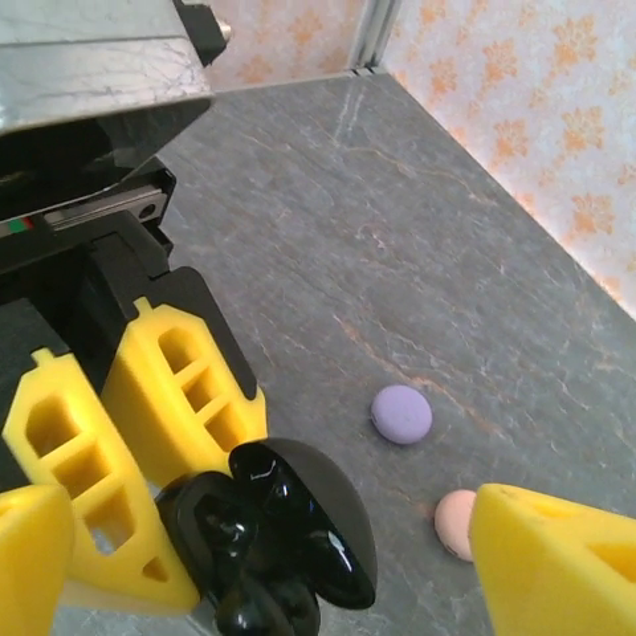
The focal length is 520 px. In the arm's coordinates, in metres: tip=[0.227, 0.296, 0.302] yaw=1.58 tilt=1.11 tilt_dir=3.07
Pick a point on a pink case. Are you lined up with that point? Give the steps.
Pink case: pixel (455, 524)
Where the gripper would land if lowered straight down: (256, 536)
Offset right in the image ~ 0.180 m
Offset up in the image ~ 0.075 m
Image right, in the arm's axes = (cos(yaw), sin(yaw)) = (cos(1.58), sin(1.58)) = (-0.009, 1.000)
Image up, in the arm's axes = (-sin(yaw), cos(yaw)) = (-1.000, -0.009)
Move = offset right * image right + offset up * image up = 0.180 * (-0.009, 1.000) + 0.075 * (-1.000, -0.009) = (-0.077, 0.179) m
Target = tip + move = (0.227, 0.296) + (-0.077, 0.179) = (0.150, 0.475) m
Length of the move = sqrt((-0.077)**2 + 0.179**2) = 0.195 m
Lined up (within 0.02 m)? 0.195 >= 0.02, so no
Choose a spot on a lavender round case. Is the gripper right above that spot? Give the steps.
Lavender round case: pixel (403, 414)
Where the gripper would land if lowered straight down: (256, 536)
Offset right in the image ~ 0.152 m
Offset up in the image ~ 0.159 m
Image right, in the arm's axes = (cos(yaw), sin(yaw)) = (cos(1.58), sin(1.58)) = (-0.009, 1.000)
Image up, in the arm's axes = (-sin(yaw), cos(yaw)) = (-1.000, -0.009)
Move = offset right * image right + offset up * image up = 0.152 * (-0.009, 1.000) + 0.159 * (-1.000, -0.009) = (-0.160, 0.151) m
Target = tip + move = (0.227, 0.296) + (-0.160, 0.151) = (0.067, 0.447) m
Length of the move = sqrt((-0.160)**2 + 0.151**2) = 0.220 m
Lined up (within 0.02 m)? 0.220 >= 0.02, so no
